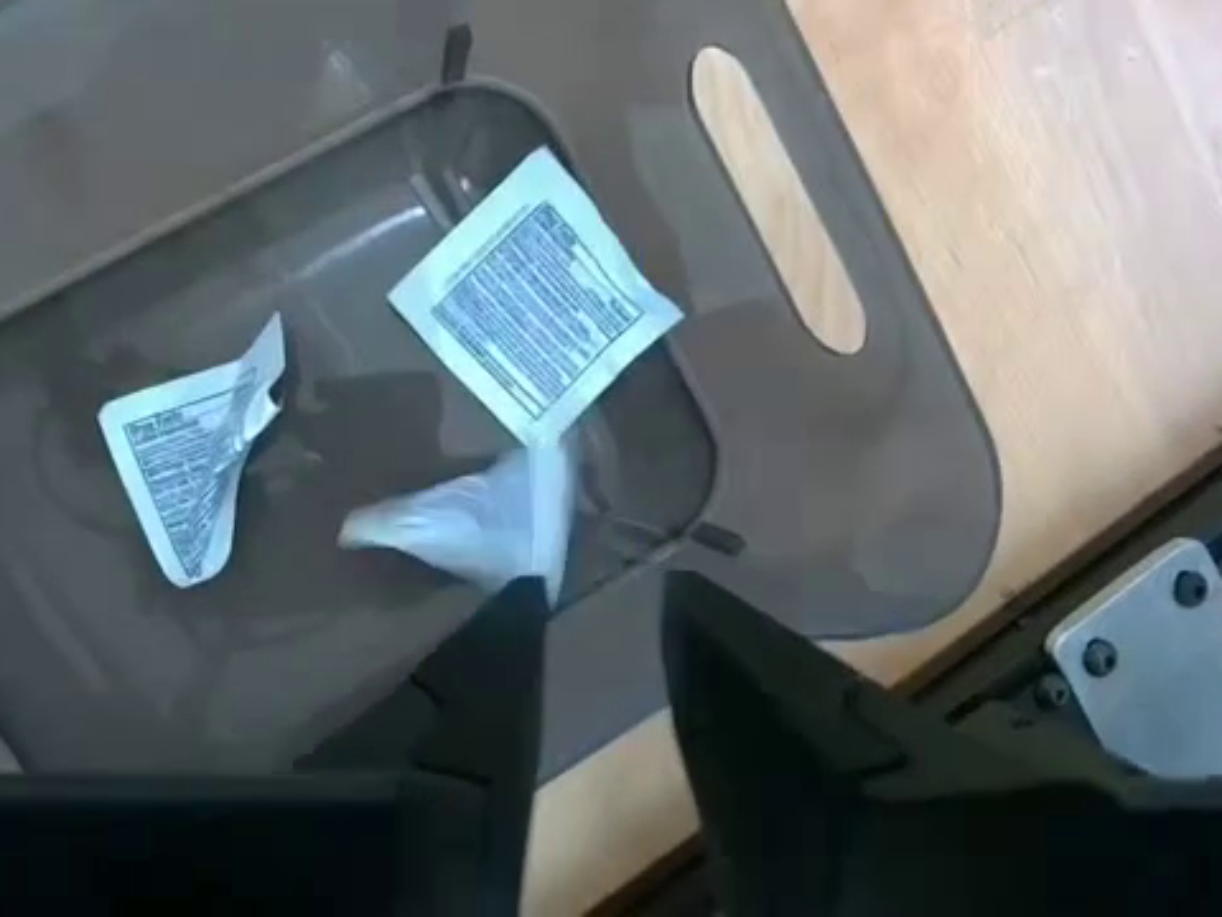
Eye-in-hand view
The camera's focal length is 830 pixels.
Operator: To set a block down between the small white packet at (179, 429) and the white printed packet at (530, 304) in the image, which side of the small white packet at (179, 429) should it go on, right or left?
Robot: right
Operator: Suppose a robot drags the small white packet at (179, 429) a little to the right. Relative to the image, is that away from the centre or toward the centre?
Robot: toward the centre
